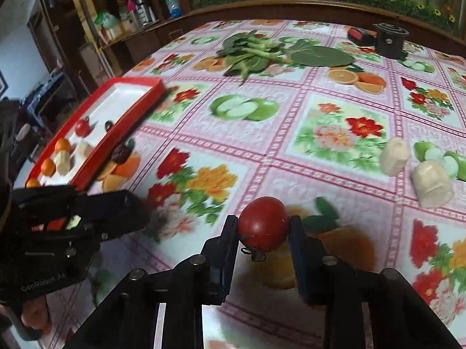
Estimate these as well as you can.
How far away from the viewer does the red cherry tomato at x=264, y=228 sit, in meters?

Depth: 0.10 meters.

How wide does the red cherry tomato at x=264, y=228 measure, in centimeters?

That'd be about 3 centimeters.

